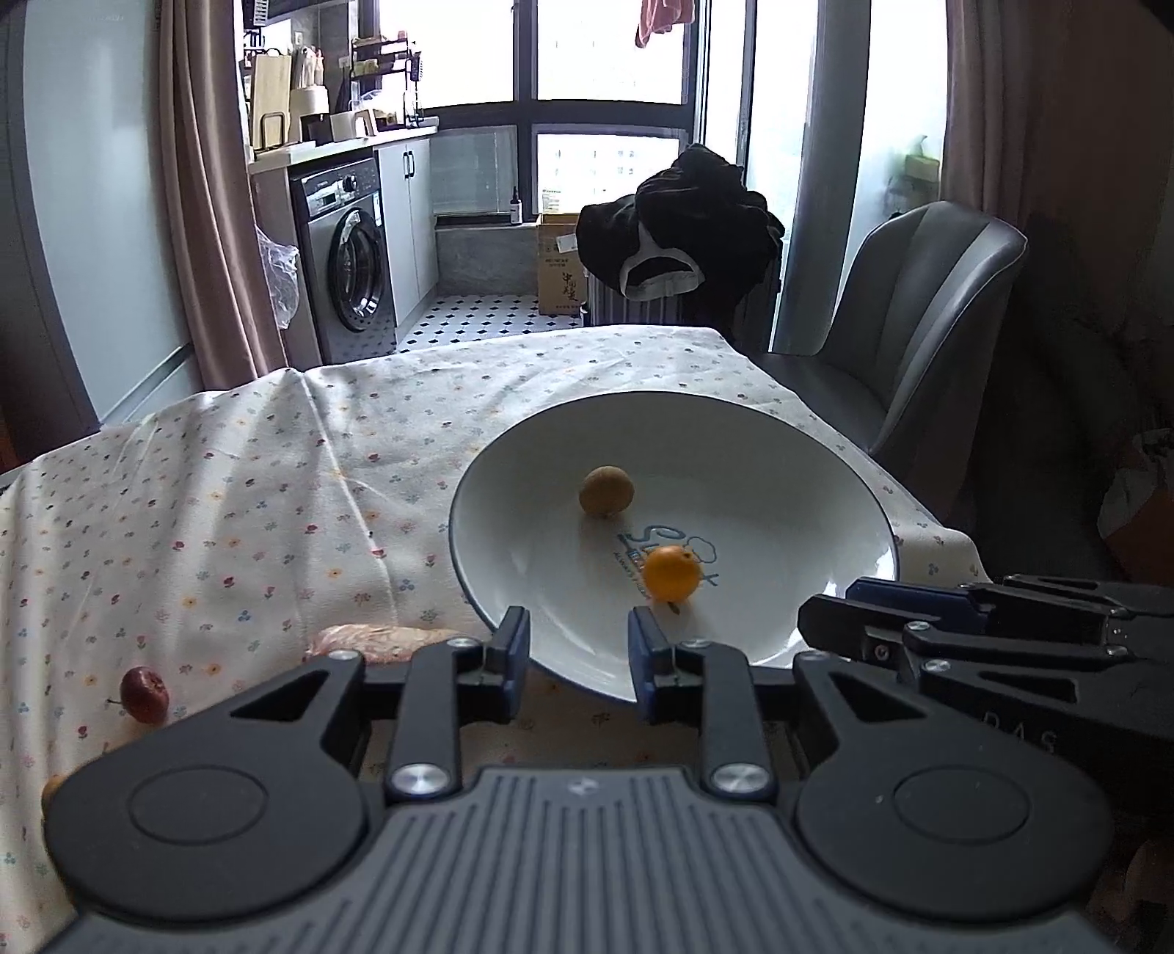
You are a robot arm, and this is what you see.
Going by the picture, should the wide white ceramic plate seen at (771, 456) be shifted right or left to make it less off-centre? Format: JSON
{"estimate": "left"}
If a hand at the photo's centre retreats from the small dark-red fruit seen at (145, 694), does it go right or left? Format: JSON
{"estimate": "right"}
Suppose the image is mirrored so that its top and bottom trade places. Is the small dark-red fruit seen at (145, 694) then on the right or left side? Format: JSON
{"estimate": "left"}
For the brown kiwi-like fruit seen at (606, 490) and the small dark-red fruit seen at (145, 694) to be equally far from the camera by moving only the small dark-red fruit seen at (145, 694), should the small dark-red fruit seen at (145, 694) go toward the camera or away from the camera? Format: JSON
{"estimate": "away from the camera"}
